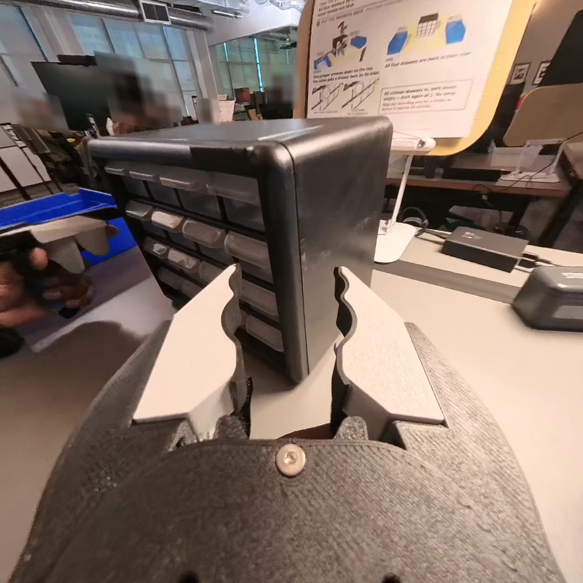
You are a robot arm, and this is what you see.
### How far away does point (506, 563) sit from the point where this was shot? I need it in m. Digits only.
0.039

### Please determine whether point (22, 351) is closer to the camera than point (88, 395).
No.

### Estimate how far from the lens point (171, 376) is. I need it in m. Digits only.
0.071

